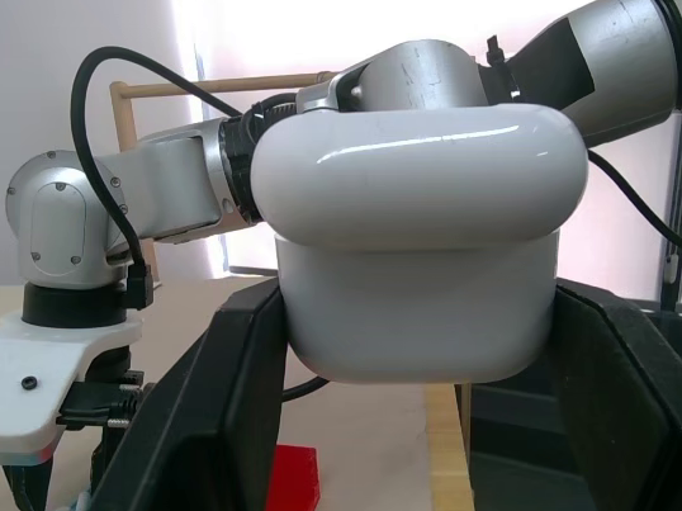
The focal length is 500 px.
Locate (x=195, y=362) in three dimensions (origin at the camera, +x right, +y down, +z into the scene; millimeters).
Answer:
(-20, 15, 69)

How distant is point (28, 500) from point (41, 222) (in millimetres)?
135

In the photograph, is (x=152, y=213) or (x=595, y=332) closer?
(x=595, y=332)

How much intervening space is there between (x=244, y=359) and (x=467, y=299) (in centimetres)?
4.0

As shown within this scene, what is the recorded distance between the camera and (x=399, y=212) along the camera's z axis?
2.89 inches

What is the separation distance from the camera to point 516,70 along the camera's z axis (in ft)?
0.831

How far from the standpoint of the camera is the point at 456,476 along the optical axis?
29.6 cm

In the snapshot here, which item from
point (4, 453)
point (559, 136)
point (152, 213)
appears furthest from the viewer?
point (152, 213)

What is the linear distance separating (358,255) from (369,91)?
181 millimetres

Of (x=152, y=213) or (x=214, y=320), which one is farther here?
(x=152, y=213)

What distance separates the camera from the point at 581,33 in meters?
0.229

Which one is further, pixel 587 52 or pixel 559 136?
pixel 587 52

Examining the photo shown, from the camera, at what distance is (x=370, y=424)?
1.180 ft

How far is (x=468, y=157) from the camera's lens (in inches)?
2.75

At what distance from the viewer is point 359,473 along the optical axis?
30.5 cm

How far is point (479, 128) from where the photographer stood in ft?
0.233

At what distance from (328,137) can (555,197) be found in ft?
0.113

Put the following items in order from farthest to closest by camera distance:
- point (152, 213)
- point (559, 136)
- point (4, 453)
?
point (152, 213)
point (4, 453)
point (559, 136)

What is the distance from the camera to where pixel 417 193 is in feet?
0.235

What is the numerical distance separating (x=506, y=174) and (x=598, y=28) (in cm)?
20.9

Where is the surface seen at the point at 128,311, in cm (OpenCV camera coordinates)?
(-12.6, 3.3, 30.0)

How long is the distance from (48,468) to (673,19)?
36.5cm

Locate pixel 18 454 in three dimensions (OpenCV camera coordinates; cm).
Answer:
(-13.0, 8.1, 20.3)
